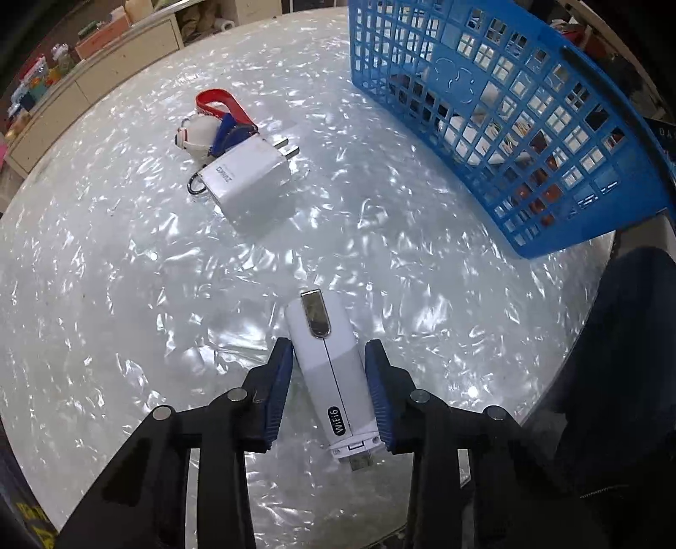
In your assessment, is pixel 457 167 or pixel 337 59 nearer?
pixel 457 167

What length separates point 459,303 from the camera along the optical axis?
14.4 centimetres

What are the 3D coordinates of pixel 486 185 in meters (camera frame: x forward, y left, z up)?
(0.146, -0.104, 0.065)

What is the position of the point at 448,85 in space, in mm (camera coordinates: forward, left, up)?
(110, -68, 116)

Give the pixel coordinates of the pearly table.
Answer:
[106,275]

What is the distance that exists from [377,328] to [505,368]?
0.304 feet

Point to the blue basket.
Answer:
(591, 203)

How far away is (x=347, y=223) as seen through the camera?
0.154 m

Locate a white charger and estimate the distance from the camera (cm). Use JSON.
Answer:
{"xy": [247, 181], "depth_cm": 13.1}

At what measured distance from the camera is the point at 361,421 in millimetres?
109

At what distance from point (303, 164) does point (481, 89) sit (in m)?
0.125

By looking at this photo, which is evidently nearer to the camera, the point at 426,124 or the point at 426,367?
the point at 426,367

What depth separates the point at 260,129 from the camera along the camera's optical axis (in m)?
0.175

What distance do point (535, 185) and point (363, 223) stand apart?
4.31 inches

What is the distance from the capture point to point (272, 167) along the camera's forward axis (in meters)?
0.134

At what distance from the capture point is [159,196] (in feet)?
0.511

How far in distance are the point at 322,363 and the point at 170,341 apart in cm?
9.3

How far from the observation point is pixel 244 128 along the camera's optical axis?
0.146 m

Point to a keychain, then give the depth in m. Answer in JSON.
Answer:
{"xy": [196, 132], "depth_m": 0.138}

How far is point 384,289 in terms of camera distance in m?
0.144

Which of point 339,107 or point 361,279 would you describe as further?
point 339,107

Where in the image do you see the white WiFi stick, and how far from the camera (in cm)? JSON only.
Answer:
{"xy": [325, 338], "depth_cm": 12.1}
